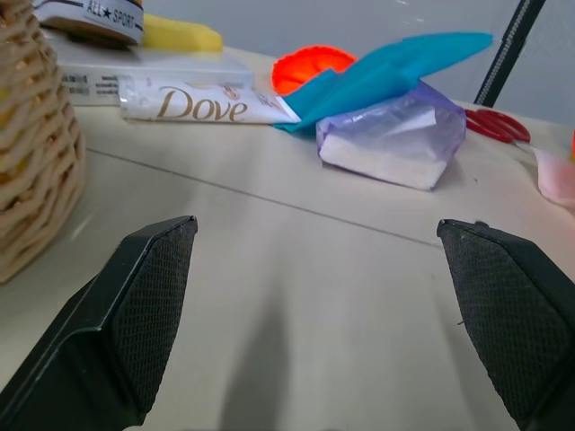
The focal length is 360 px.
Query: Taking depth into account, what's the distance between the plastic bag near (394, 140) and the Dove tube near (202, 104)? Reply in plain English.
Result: The actual distance between the plastic bag near (394, 140) and the Dove tube near (202, 104) is close to 161 millimeters.
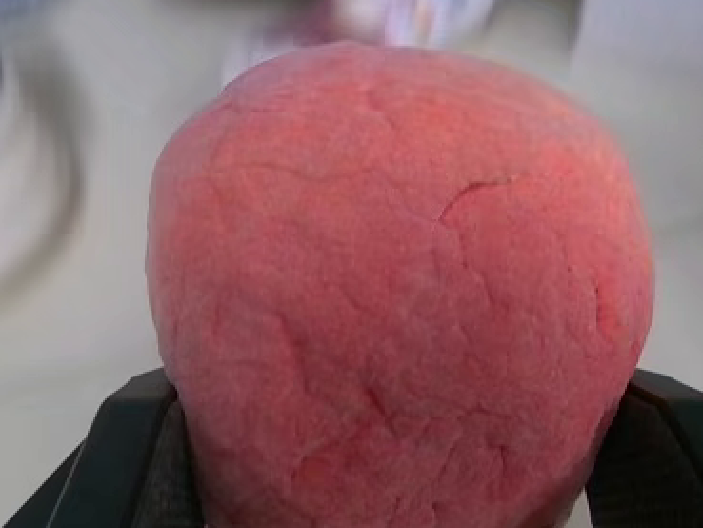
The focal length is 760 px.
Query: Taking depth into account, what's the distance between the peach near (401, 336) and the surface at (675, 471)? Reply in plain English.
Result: The actual distance between the peach near (401, 336) and the surface at (675, 471) is close to 30 millimeters.
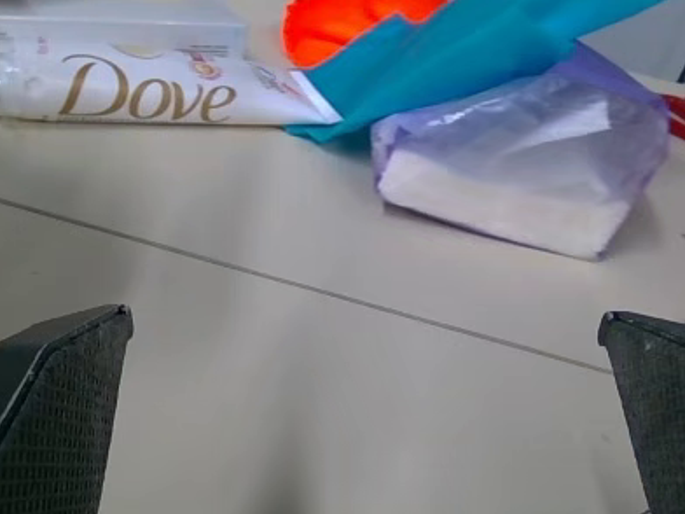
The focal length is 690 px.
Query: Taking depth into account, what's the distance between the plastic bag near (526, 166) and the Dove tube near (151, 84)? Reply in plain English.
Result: The actual distance between the plastic bag near (526, 166) and the Dove tube near (151, 84) is close to 164 millimeters.
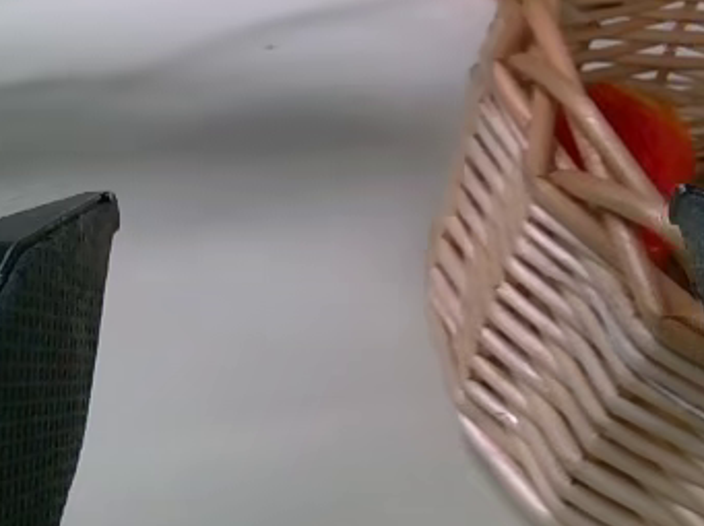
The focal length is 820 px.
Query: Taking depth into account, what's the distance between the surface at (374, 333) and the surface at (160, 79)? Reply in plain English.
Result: The actual distance between the surface at (374, 333) and the surface at (160, 79) is close to 132 millimeters.
